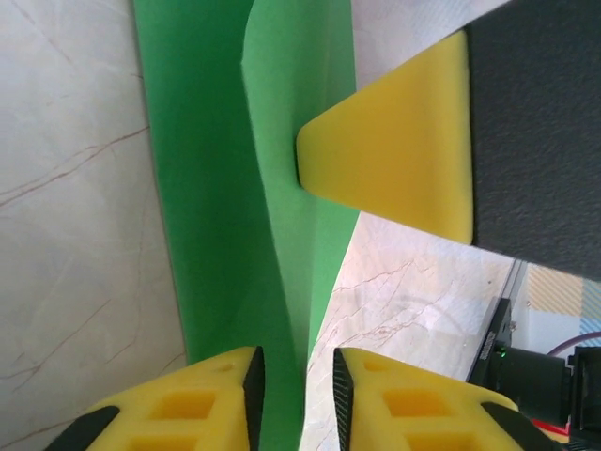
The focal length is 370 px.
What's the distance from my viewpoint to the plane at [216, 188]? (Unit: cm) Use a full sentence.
From the look of it, the plane at [216, 188] is 8.6 centimetres from the camera.
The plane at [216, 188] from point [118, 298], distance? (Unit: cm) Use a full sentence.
distance from the plane at [216, 188] to point [118, 298] is roughly 3.2 centimetres
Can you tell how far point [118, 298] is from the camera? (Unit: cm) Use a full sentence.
The camera sees point [118, 298] at a depth of 8.0 centimetres.
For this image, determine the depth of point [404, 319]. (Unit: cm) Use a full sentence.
The camera sees point [404, 319] at a depth of 20.8 centimetres.
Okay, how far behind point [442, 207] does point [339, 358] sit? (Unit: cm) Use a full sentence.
The distance from the camera to point [339, 358] minus the distance to point [442, 207] comes out to 2.2 centimetres.
